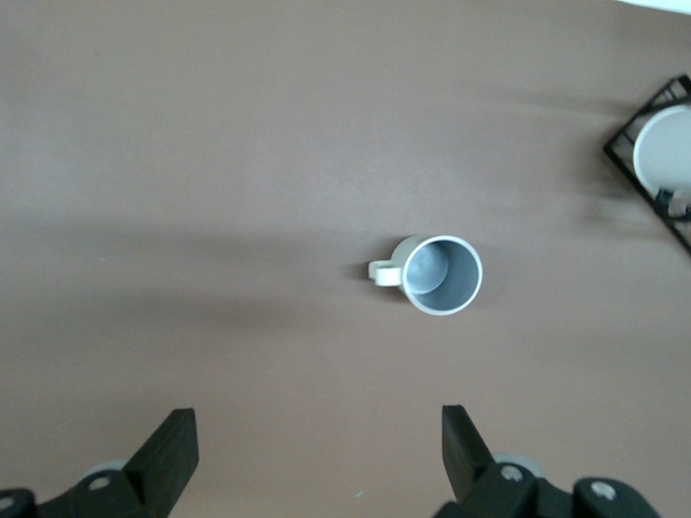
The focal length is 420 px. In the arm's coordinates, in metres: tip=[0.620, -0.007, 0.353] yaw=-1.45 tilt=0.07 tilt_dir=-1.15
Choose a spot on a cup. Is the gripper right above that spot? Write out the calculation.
Cup: pixel (435, 269)
Going straight down, the gripper lands at: (318, 282)
Offset right in the image ≈ 0.142 m
Offset up in the image ≈ 0.013 m
Image right, in the arm's axes = (cos(yaw), sin(yaw)) = (cos(-1.45), sin(-1.45)) = (0.121, -0.993)
Image up, in the arm's axes = (-sin(yaw), cos(yaw)) = (0.993, 0.121)
Move = offset right × image right + offset up × image up = 0.142 × (0.121, -0.993) + 0.013 × (0.993, 0.121) = (0.030, -0.139) m
Goal = tip + move = (0.620, -0.007) + (0.030, -0.139) = (0.650, -0.146) m
Length of the move = √(0.030² + (-0.139)²) = 0.142 m
Lined up (within 0.02 m)? 0.142 ≥ 0.02, so no
